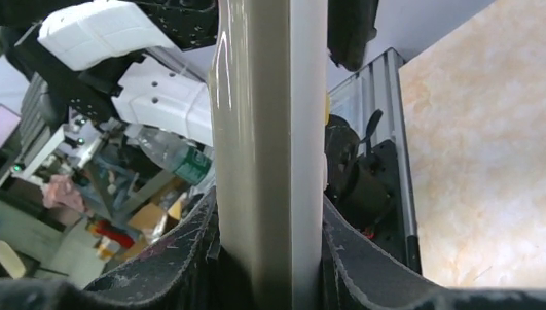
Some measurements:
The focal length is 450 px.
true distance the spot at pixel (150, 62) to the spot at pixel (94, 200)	342.3 cm.
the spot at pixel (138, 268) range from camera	8.1 cm.
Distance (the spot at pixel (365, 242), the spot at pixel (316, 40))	4.6 cm.
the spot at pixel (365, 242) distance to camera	9.5 cm.
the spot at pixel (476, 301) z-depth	3.3 cm.
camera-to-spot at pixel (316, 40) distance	7.2 cm.
